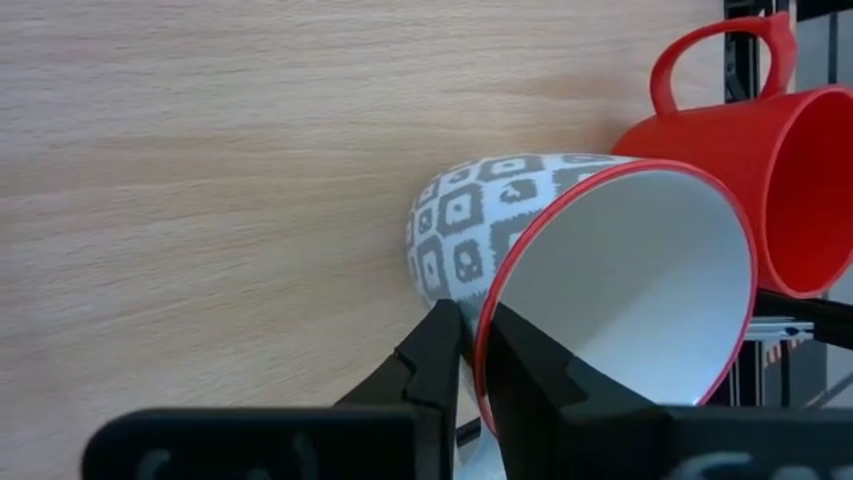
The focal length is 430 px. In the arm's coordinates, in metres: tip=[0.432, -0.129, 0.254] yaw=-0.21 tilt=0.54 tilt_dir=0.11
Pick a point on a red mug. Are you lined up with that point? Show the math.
Red mug: pixel (768, 142)
Spot straight below the gripper: (346, 253)
Error right in the image ~ 0.141 m
Error up in the image ~ 0.048 m
Image right, in the arm's axes = (cos(yaw), sin(yaw)) = (cos(-0.21), sin(-0.21)) = (0.978, -0.208)
Image up, in the arm's axes = (-sin(yaw), cos(yaw)) = (0.208, 0.978)
Move = error right * image right + error up * image up = 0.141 * (0.978, -0.208) + 0.048 * (0.208, 0.978) = (0.148, 0.018) m
New position = tip + move = (0.432, -0.129) + (0.148, 0.018) = (0.580, -0.111) m
Length of the move = sqrt(0.148**2 + 0.018**2) = 0.149 m
Lined up (within 0.02 m)? 0.149 >= 0.02, so no
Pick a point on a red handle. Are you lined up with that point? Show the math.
Red handle: pixel (771, 27)
Spot straight below the gripper: (346, 253)
Error right in the image ~ 0.163 m
Error up in the image ~ 0.097 m
Image right, in the arm's axes = (cos(yaw), sin(yaw)) = (cos(-0.21), sin(-0.21)) = (0.978, -0.208)
Image up, in the arm's axes = (-sin(yaw), cos(yaw)) = (0.208, 0.978)
Move = error right * image right + error up * image up = 0.163 * (0.978, -0.208) + 0.097 * (0.208, 0.978) = (0.180, 0.061) m
New position = tip + move = (0.432, -0.129) + (0.180, 0.061) = (0.612, -0.068) m
Length of the move = sqrt(0.180**2 + 0.061**2) = 0.190 m
Lined up (within 0.02 m)? 0.190 >= 0.02, so no
